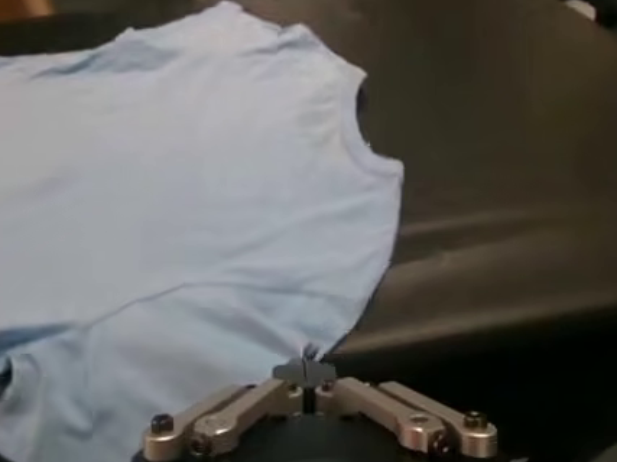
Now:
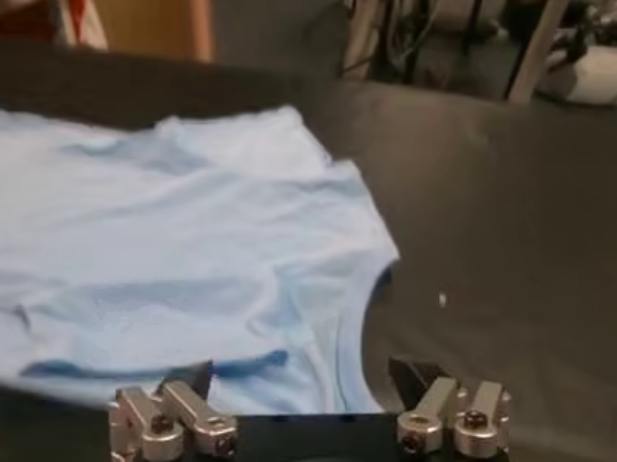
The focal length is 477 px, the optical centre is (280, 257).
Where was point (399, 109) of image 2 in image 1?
[273, 7]
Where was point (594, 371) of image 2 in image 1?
[509, 162]
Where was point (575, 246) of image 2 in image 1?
[463, 76]
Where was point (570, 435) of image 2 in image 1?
[506, 211]
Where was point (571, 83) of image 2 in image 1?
out of view
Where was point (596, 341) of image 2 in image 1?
[503, 140]
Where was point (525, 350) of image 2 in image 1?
[451, 163]
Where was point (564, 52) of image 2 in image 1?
out of view
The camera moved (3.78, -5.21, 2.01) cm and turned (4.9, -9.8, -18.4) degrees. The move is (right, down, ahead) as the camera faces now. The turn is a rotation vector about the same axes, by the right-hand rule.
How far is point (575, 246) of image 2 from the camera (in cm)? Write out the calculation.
Match in image 1: (463, 76)
Lens distortion: small
With the camera's turn undone = (463, 76) rotated by (-4.9, 9.8, 18.4) degrees = (604, 190)
Parallax in y = 190 - 246 = -56 px
Pixels from centre = 190 - 257 = -67 px
Depth = (focal length * move down - pixels from centre * move ahead) / parallax = (477 * (-5.21) - (-67) * 2.01) / (-56) = (-2485.17 - (-134.67)) / (-56) = -2350.5 / (-56) = 42.0 cm
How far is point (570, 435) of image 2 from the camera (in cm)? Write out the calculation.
Match in image 1: (506, 211)
Lens distortion: small
With the camera's turn undone = (506, 211) rotated by (-4.9, 9.8, 18.4) degrees = (612, 344)
Parallax in y = 344 - 435 = -91 px
Pixels from centre = 344 - 257 = 87 px
Depth = (focal length * move down - pixels from centre * move ahead) / parallax = (477 * (-5.21) - 87 * 2.01) / (-91) = (-2485.17 - 174.87) / (-91) = -2660.04 / (-91) = 29.2 cm
